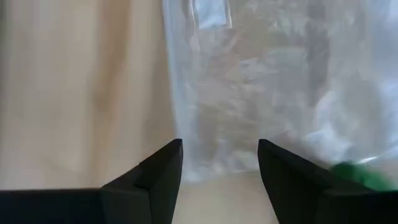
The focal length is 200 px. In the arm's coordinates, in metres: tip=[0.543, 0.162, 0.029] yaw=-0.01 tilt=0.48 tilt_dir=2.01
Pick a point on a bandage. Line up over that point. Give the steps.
Bandage: at (357, 175)
Where the gripper would land: (227, 142)
Error right in the picture ~ 0.080 m
Error up in the picture ~ -0.019 m
Picture right, in the arm's axes = (cos(yaw), sin(yaw)) = (cos(-0.01), sin(-0.01)) = (1.000, -0.010)
Picture up, in the arm's axes = (-sin(yaw), cos(yaw)) = (0.010, 1.000)
Move = error right * picture right + error up * picture up = 0.080 * (1.000, -0.010) + (-0.019) * (0.010, 1.000) = (0.080, -0.020) m
Goal = tip + move = (0.543, 0.162) + (0.080, -0.020) = (0.623, 0.142) m
Distance to move = sqrt(0.080**2 + (-0.020)**2) = 0.082 m
Lined up to begin with (within 0.02 m)? 0.082 >= 0.02, so no
